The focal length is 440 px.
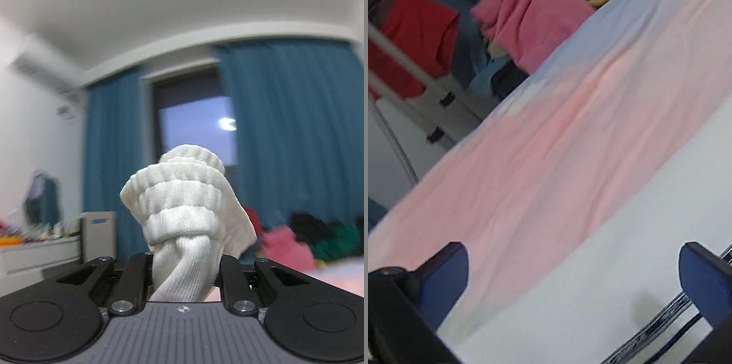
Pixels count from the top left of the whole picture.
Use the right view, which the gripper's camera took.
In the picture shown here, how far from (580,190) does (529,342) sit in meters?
0.132

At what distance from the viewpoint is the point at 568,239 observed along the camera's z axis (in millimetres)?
341

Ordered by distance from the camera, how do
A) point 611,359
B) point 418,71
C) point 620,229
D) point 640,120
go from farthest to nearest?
point 418,71 → point 640,120 → point 620,229 → point 611,359

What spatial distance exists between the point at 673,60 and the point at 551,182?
159 millimetres

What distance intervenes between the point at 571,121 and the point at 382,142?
5.267 feet

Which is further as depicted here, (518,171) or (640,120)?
(518,171)

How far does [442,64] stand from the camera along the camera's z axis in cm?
131.9

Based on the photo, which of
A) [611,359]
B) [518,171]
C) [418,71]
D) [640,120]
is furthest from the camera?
[418,71]

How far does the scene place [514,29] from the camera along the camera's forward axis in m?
1.266

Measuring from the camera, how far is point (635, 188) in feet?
1.056

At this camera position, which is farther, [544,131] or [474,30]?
[474,30]

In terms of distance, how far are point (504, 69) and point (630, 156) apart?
3.358 feet

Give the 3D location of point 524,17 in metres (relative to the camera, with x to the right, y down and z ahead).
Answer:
(-0.079, -0.493, 1.253)

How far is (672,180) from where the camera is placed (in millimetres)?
295

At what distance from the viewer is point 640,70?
1.329ft

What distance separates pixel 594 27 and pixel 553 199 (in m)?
0.264

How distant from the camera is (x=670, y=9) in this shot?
0.434 meters

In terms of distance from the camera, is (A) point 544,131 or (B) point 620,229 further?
(A) point 544,131

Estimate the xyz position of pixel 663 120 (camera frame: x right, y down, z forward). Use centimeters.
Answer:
(9.1, -4.9, 34.3)

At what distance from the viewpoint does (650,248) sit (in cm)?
27.3

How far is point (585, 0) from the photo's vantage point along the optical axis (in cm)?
107.9

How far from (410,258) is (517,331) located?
0.819ft

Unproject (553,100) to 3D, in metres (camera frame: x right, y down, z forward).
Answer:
(0.003, -0.094, 0.495)
